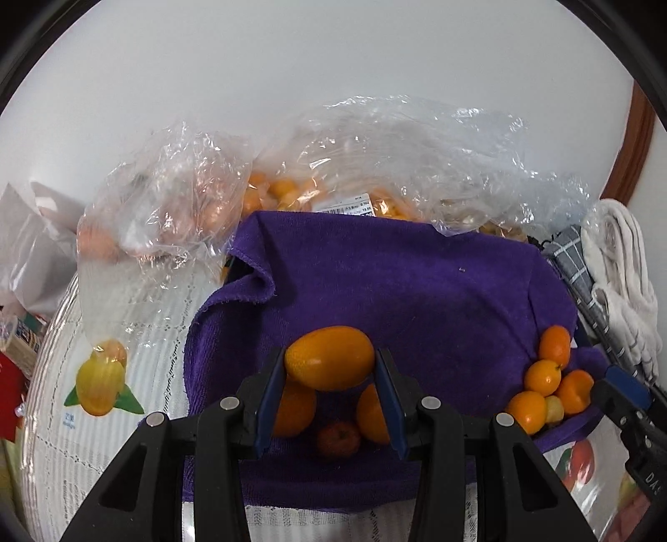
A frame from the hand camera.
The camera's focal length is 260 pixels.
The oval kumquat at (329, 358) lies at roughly 10.4 cm from the camera.
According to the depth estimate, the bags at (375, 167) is 24.0 cm from the camera.
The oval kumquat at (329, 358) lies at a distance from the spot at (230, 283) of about 8.5 cm.
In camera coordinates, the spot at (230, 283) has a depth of 15.2 cm.
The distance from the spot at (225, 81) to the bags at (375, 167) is 19.9 cm.
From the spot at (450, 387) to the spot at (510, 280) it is 14.9 cm.
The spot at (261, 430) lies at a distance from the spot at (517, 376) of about 19.7 cm.
